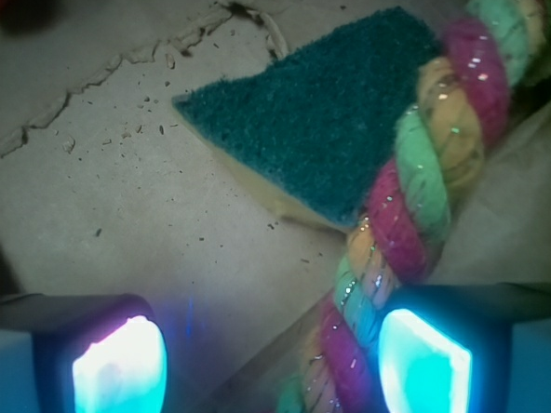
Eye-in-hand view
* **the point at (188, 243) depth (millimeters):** 84
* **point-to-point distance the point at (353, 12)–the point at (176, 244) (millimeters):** 95
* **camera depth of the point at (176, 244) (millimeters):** 83
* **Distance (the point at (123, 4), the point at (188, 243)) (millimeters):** 78
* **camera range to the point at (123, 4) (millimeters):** 90
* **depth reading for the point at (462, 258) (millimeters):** 86
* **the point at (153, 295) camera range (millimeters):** 80
